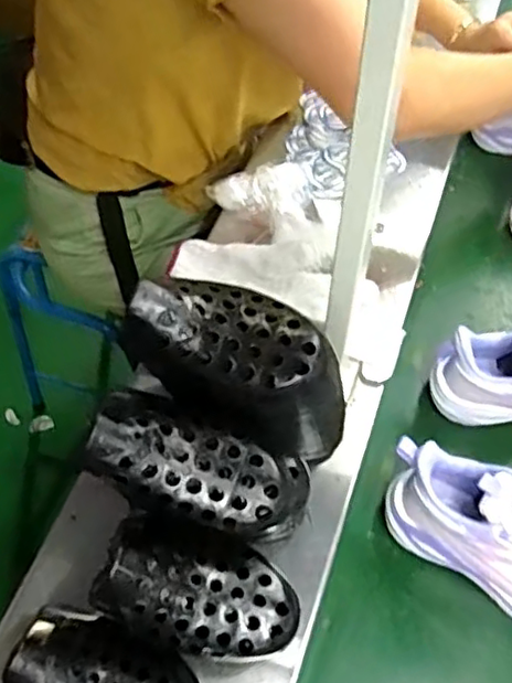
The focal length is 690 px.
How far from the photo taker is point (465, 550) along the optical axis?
568 millimetres

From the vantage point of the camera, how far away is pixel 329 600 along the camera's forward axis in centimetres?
59.7

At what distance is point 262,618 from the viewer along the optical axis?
46.8 centimetres

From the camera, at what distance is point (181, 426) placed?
486 millimetres

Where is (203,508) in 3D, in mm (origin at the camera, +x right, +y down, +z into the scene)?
(-36, 113, 470)

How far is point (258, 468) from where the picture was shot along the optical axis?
478mm

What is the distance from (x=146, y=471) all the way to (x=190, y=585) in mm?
83

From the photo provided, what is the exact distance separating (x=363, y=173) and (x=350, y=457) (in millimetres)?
307

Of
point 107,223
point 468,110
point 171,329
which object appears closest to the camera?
point 171,329

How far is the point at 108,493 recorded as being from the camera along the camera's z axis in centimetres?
61.8

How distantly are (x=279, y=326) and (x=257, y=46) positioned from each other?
13.99 inches

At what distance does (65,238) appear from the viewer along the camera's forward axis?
37.83 inches

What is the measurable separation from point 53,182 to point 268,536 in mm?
561

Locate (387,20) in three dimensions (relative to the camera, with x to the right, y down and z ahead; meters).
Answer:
(0.069, -0.170, 0.367)

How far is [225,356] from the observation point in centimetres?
48.3

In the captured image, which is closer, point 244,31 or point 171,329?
point 171,329

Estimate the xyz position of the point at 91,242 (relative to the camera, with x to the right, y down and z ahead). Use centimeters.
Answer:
(-22.8, -13.7, 95.1)

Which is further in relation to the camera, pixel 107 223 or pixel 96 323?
pixel 96 323

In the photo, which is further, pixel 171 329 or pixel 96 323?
pixel 96 323

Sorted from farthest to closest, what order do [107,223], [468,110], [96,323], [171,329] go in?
[96,323] → [107,223] → [468,110] → [171,329]

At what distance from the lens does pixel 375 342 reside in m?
0.709

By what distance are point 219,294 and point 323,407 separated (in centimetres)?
11.4

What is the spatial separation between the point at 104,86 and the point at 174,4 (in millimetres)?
134
